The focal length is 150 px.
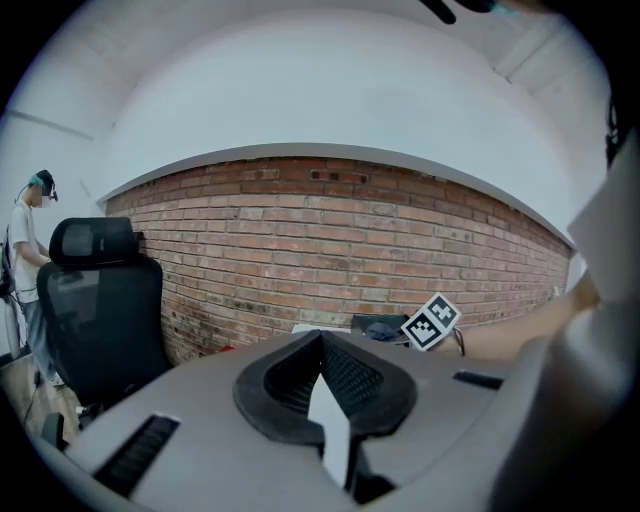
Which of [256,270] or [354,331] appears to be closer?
[354,331]

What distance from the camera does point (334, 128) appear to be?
416 mm

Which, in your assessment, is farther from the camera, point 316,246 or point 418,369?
point 316,246

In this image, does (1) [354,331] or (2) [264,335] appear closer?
(1) [354,331]

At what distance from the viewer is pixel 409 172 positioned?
1.770ft

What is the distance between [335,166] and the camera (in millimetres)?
562

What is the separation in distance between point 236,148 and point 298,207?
0.335 m

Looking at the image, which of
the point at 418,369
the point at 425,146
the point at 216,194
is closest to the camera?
the point at 418,369

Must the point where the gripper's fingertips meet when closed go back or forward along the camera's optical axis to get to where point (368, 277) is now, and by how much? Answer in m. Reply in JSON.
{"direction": "forward", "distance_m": 0.481}

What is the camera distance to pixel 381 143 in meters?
0.410

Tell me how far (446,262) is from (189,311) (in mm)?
1347

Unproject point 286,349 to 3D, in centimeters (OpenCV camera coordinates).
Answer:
(-1.9, 5.4, 7.8)

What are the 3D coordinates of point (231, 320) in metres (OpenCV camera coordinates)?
(-0.438, 0.319, 0.654)

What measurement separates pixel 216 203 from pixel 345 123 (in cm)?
64.2

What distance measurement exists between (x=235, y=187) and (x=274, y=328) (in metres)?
0.670

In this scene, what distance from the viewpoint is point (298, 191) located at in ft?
1.910

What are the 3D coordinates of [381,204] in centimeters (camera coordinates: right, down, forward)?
(24.8, -20.9, 56.3)

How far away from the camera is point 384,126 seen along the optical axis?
402 mm

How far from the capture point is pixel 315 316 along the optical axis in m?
0.619

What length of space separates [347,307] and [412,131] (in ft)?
2.386

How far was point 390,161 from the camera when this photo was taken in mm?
481

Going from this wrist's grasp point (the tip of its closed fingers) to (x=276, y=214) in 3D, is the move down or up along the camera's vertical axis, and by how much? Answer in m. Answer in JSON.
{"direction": "up", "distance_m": 0.226}

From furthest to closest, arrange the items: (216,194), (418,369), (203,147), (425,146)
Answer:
(216,194)
(203,147)
(425,146)
(418,369)

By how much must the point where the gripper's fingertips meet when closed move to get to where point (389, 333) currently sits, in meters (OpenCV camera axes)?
(0.166, 0.139, 0.223)

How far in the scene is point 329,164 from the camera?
563 millimetres

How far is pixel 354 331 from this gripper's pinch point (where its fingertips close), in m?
0.498

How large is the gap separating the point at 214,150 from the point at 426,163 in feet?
2.639
